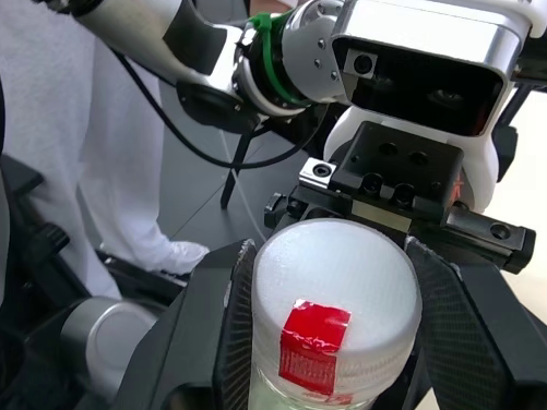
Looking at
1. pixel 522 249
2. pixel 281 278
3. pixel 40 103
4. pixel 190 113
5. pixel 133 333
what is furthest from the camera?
pixel 40 103

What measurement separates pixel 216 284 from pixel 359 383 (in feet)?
0.110

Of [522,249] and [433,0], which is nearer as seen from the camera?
[433,0]

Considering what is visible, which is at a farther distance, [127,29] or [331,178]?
[127,29]

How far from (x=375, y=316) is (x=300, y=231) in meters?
0.027

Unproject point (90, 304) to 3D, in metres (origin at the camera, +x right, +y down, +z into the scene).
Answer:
(-0.178, 0.097, 0.419)

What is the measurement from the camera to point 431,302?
0.084m

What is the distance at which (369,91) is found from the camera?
0.399ft

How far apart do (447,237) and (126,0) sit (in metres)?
0.241

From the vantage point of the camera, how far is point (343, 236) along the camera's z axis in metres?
0.096

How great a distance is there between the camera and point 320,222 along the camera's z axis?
99 millimetres

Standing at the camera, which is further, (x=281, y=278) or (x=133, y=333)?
(x=133, y=333)

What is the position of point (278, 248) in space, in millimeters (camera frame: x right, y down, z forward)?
(1, 9, 93)

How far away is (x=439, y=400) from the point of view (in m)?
0.078

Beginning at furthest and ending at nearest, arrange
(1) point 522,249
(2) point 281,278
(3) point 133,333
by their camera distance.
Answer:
(3) point 133,333 > (1) point 522,249 > (2) point 281,278

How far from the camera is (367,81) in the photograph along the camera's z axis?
117 mm

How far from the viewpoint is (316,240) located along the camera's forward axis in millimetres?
95

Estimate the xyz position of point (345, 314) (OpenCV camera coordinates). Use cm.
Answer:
(1.4, 2.1, 8.0)

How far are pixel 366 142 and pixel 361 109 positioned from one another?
0.036 feet

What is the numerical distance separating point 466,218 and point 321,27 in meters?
0.157

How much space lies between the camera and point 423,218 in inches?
4.80

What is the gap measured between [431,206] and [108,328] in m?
0.362

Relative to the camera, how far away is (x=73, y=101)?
0.684 meters
